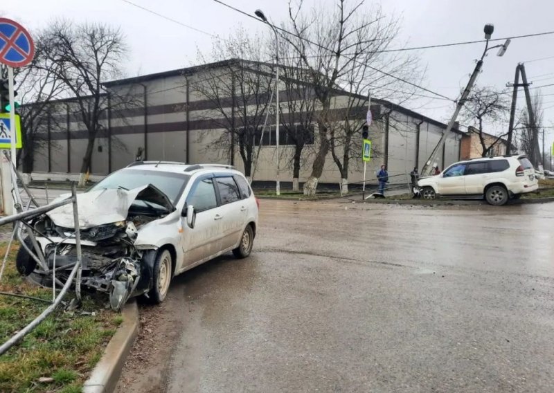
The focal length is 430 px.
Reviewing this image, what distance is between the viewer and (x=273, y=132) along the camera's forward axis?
34.3 m

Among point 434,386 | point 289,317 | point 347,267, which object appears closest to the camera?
point 434,386

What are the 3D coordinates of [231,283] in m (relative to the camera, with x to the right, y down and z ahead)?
(-0.65, 1.24, 6.09)

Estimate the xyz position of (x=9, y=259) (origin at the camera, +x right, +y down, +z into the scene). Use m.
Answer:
(-3.84, 0.90, 6.13)

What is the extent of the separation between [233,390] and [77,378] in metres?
1.11

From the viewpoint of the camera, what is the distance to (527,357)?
3.68 metres

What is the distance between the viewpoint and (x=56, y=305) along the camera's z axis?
3.84 meters

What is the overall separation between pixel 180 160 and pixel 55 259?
36.8 metres

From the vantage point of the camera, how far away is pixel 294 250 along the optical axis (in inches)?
328

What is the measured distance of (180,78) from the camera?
38.5 metres

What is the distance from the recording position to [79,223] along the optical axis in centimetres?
462

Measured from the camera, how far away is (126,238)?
4617mm

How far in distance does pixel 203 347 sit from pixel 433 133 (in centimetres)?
4238

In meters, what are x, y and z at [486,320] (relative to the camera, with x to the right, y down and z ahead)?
(2.23, 1.33, 4.55)

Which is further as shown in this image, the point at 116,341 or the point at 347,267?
the point at 347,267

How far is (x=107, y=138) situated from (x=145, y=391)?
46035mm

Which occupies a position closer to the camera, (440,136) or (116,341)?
(116,341)

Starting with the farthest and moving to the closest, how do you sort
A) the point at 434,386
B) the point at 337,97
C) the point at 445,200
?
the point at 337,97 > the point at 445,200 > the point at 434,386

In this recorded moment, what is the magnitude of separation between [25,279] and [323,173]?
97.5 ft

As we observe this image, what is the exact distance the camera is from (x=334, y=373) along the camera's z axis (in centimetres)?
342

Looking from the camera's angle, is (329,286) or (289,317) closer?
(289,317)

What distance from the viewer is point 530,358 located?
3.67 metres

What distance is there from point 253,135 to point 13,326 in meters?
28.0
